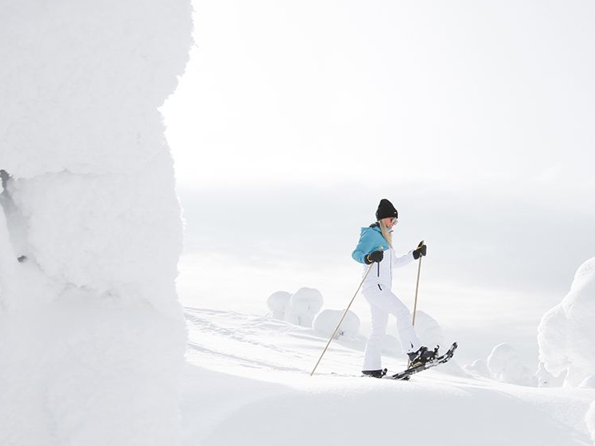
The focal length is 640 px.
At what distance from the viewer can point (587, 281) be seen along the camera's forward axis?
12.0 meters

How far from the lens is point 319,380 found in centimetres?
546

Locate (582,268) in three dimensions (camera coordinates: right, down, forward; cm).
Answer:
(587, 91, 1248)

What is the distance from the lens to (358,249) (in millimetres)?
7859

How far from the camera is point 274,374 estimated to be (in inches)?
272

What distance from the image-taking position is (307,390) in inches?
186

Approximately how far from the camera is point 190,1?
3164mm

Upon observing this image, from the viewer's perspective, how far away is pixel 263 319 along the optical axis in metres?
16.2

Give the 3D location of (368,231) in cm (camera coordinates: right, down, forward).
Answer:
(87, 10, 786)

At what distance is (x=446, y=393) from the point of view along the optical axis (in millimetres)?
4583

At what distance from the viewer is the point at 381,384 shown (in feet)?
15.6
